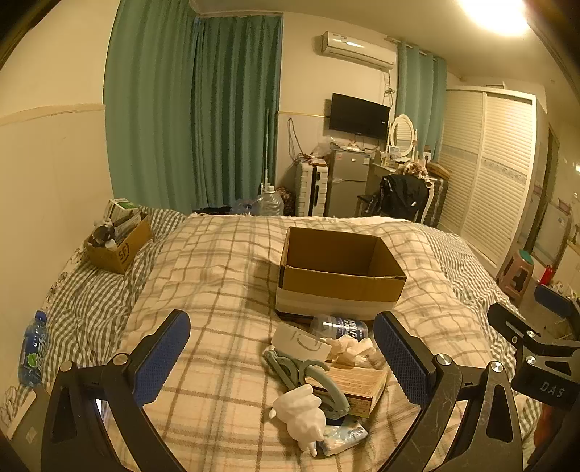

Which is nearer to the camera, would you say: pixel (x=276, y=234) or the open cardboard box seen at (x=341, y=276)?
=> open cardboard box seen at (x=341, y=276)
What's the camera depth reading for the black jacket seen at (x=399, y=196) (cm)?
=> 144.6
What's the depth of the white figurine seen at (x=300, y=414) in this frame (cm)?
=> 17.5
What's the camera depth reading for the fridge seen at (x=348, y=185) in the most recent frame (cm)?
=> 215.4
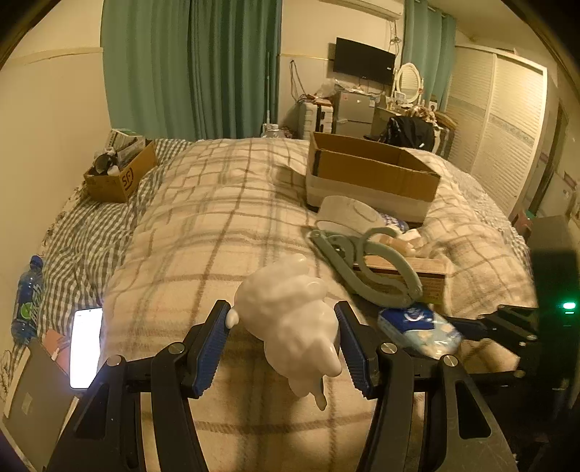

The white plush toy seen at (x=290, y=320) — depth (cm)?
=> 9.9
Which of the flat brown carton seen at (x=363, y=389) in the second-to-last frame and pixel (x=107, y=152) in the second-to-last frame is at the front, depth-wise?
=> flat brown carton seen at (x=363, y=389) in the second-to-last frame
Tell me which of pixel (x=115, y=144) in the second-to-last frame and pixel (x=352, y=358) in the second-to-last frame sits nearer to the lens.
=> pixel (x=352, y=358) in the second-to-last frame
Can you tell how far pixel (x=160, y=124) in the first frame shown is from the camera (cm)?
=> 125.0
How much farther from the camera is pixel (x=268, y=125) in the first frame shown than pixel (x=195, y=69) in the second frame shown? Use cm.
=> 59.0
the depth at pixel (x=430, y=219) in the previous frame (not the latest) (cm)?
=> 242.7
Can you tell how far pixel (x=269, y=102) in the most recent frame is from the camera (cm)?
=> 204.4
